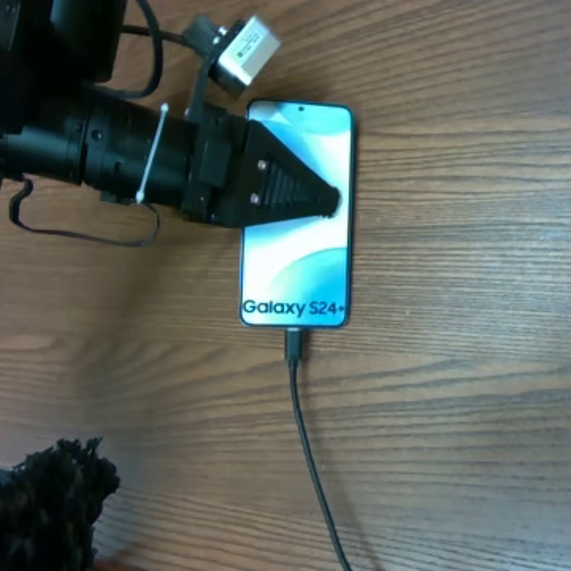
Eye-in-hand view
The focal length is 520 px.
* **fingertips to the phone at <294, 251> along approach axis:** 27 centimetres
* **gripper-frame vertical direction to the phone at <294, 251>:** down
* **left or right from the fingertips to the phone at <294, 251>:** left
